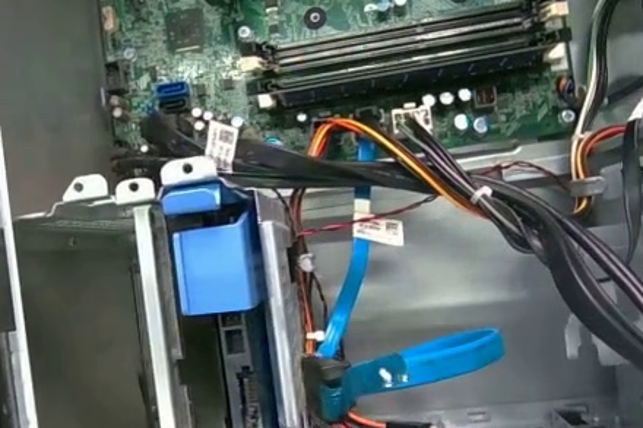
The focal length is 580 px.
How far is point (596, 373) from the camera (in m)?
0.305
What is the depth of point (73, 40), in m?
0.289
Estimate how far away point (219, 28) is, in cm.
32.0
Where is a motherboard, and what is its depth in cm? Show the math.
Position in the image: (268, 15)
Endpoints: (103, 22), (565, 17)
Size in the image = √((565 − 103)² + (22 − 17)²) = 462 px
True size ≈ 24.1 cm
Distance from the camera = focal length × true size / size in the image = 580 × 24.1 / 462 = 30.3 cm
